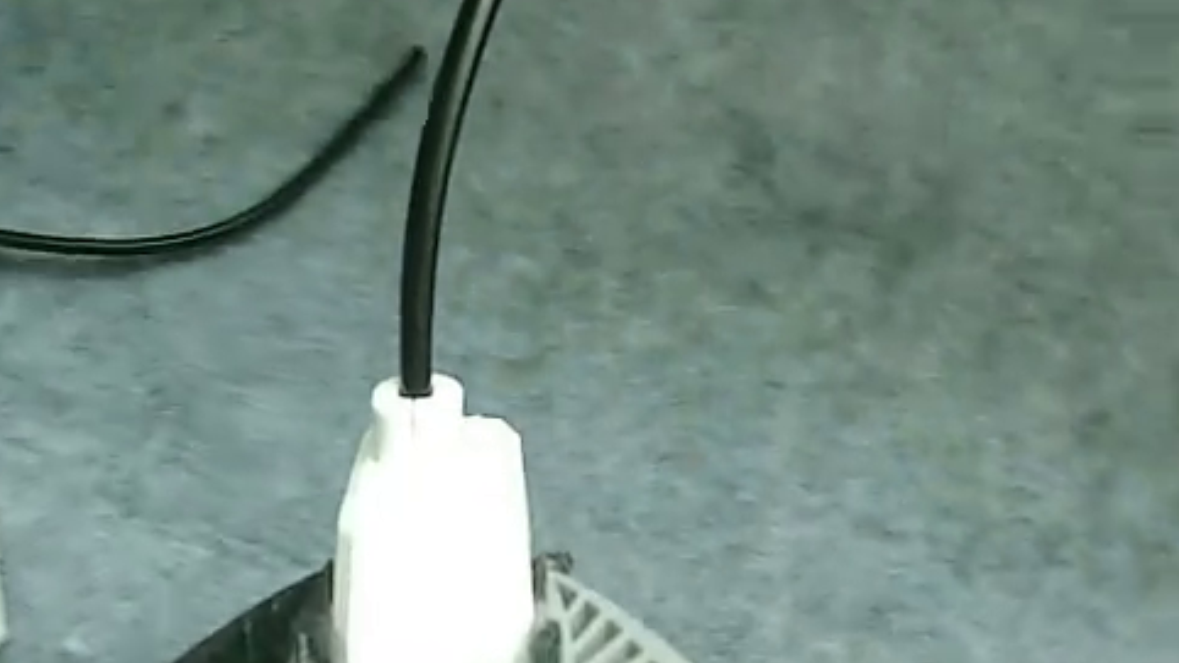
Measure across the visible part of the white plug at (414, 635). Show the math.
Real span: about 2.2 cm
Opposite edges: (334, 638), (532, 633)
Span in the image = sqrt((532 - 334)^2 + (638 - 633)^2) = 198 px
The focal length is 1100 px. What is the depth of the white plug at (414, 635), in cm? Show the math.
Depth = focal length * real span / span in the image = 1100 * 2.2 / 198 = 12.2 cm
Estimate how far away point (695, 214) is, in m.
0.217
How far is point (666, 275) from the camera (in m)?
0.218
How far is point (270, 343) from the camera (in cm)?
22.4
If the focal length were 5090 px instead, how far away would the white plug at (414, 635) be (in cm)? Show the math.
Depth = focal length * real span / span in the image = 5090 * 2.2 / 198 = 56.6 cm
